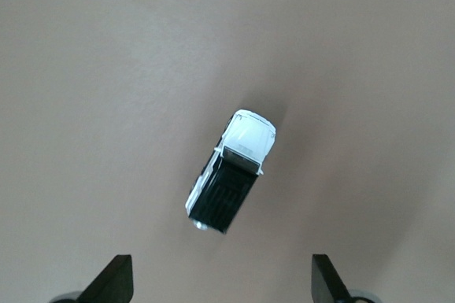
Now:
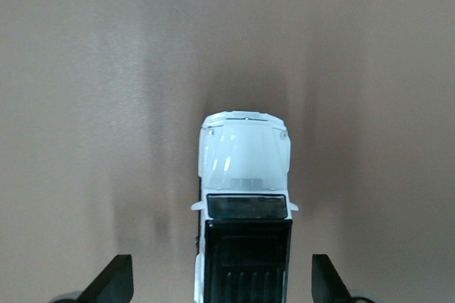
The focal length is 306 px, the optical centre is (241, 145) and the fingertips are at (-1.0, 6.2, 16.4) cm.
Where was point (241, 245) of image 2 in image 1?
[231, 175]
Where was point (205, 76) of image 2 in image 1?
[246, 89]
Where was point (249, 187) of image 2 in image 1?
[245, 152]
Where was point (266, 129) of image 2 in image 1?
[266, 129]
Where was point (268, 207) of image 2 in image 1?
[250, 165]
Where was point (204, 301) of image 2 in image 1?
[200, 191]
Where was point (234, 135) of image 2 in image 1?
[249, 125]
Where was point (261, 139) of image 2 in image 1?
[261, 133]
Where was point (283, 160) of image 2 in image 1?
[266, 148]
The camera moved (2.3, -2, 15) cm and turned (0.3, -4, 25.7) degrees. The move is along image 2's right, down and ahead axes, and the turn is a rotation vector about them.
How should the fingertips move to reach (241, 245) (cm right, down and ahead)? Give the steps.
In image 1: (231, 175)
Lens distortion: small
With the camera's turn undone = (231, 175) rotated by (-0.3, 4, -25.7) degrees = (266, 173)
Disparity in y = 173 - 245 = -72 px
Pixels from centre = 173 - 145 = 28 px
Depth = (focal length · move down - pixels from centre · move ahead) / disparity = (306 · (-2) - 28 · 15) / (-72) = (-612 - 420) / (-72) = -1032 / (-72) = 14.3 cm
Right of the camera = (x - centre x) · depth / focal length = (241 - 241) · 14.3 / 306 = 0.0 cm
Down from the camera = (y - centre y) · depth / focal length = (245 - 145) · 14.3 / 306 = 4.7 cm
Offset = (right, down, depth) - fingertips = (0.0, 4.7, 14.3) - (-1.0, 6.2, 16.4) = (1.0, -1.5, -2.1) cm
Between the fingers? maybe
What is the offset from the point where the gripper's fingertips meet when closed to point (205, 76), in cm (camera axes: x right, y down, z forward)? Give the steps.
In image 1: (246, 89)
Lens distortion: small
With the camera's turn undone = (246, 89) rotated by (-0.3, 4, -25.7) degrees = (242, 89)
Disparity in x = 242 - 205 = 37 px
Pixels from centre = 242 - 241 = 1 px
Depth = (focal length · move right - pixels from centre · move ahead) / disparity = (306 · 2.3 - 1 · 15) / 37 = (703.8 - 15) / 37 = 688.8 / 37 = 18.6 cm
Right of the camera = (x - centre x) · depth / focal length = (205 - 241) · 18.6 / 306 = -2.2 cm
Down from the camera = (y - centre y) · depth / focal length = (76 - 145) · 18.6 / 306 = -4.2 cm
Offset = (right, down, depth) - fingertips = (-2.2, -4.2, 18.6) - (-1.0, 6.2, 16.4) = (-1.2, -10.4, 2.2) cm
Between the fingers? no
